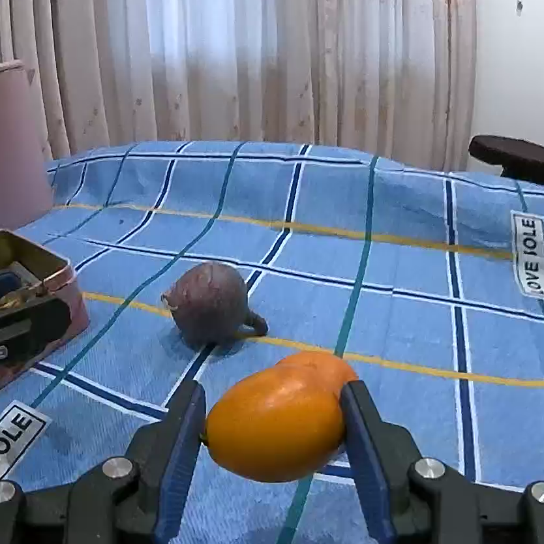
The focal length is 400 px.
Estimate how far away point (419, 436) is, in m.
0.176
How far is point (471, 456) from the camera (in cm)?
16.1
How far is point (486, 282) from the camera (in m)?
0.291
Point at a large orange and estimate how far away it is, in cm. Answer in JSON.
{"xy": [277, 425], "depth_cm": 10.0}
